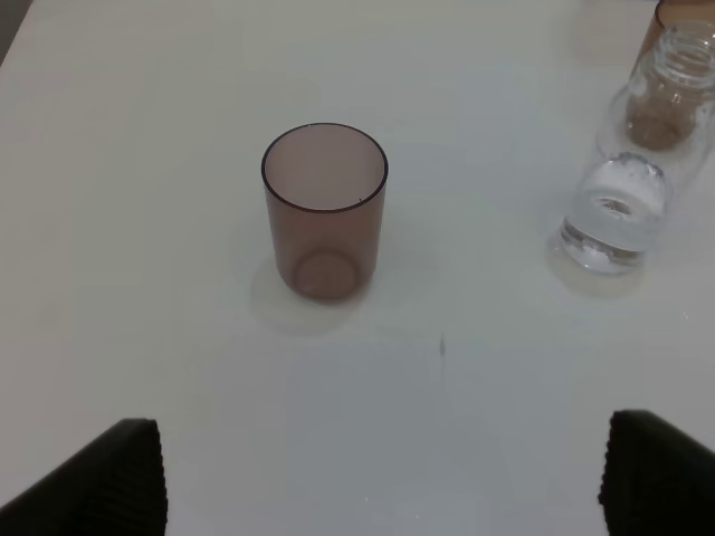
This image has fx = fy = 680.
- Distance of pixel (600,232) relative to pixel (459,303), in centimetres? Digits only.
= 9.6
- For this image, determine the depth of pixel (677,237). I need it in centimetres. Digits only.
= 45.5
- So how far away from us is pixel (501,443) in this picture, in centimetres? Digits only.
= 36.0
